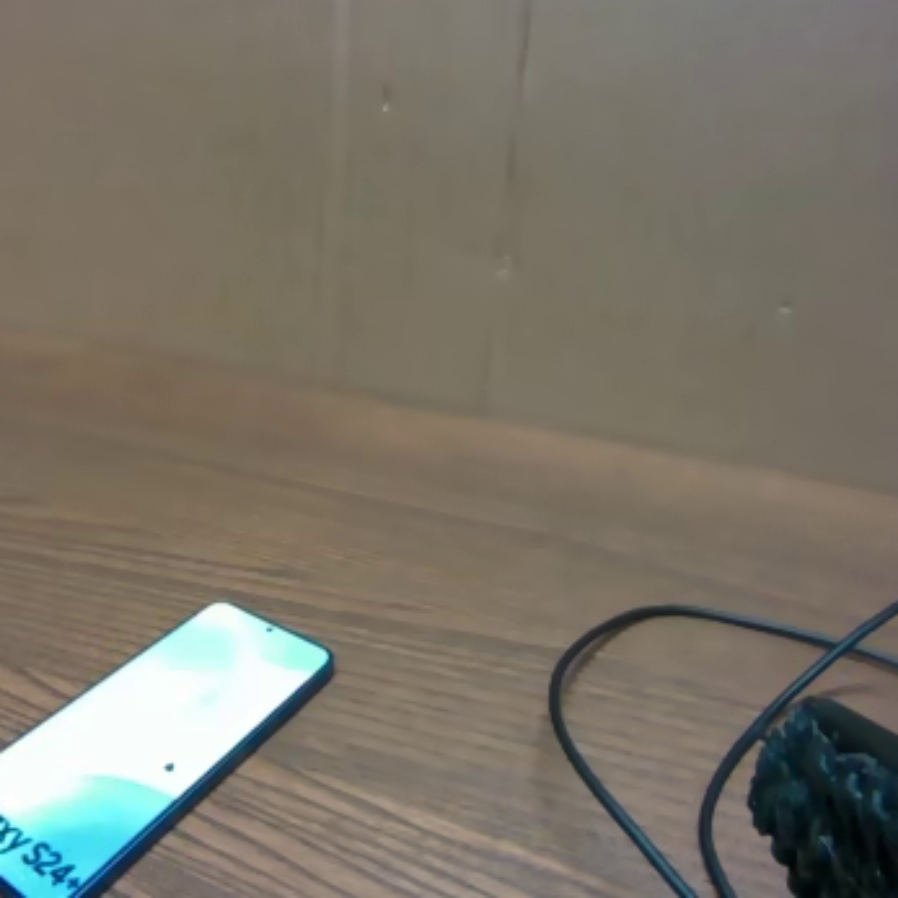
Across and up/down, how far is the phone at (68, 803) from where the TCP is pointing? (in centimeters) 11.2 left / 17.8 down
